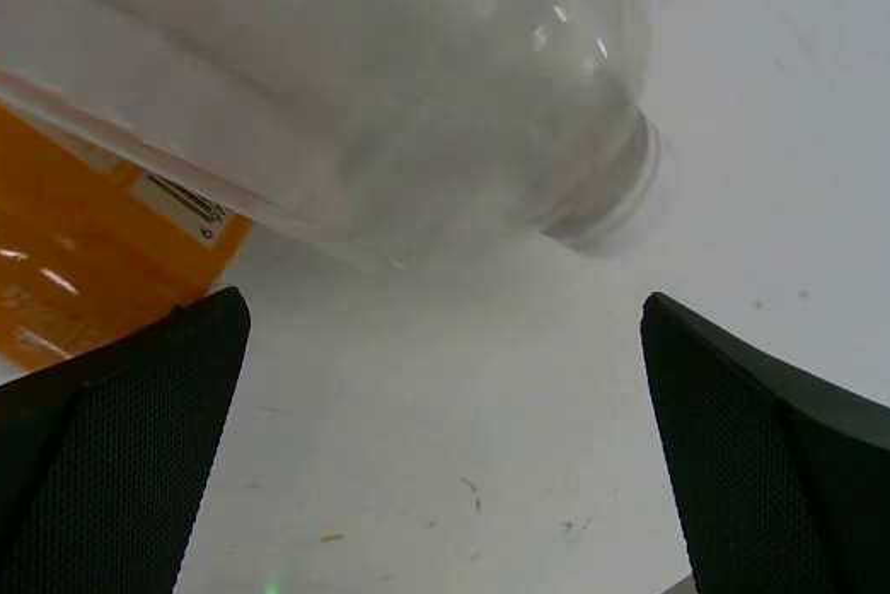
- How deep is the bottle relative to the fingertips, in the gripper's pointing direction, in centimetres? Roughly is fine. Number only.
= 7
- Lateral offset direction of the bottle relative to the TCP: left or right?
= left
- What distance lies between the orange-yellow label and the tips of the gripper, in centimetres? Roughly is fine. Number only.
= 8
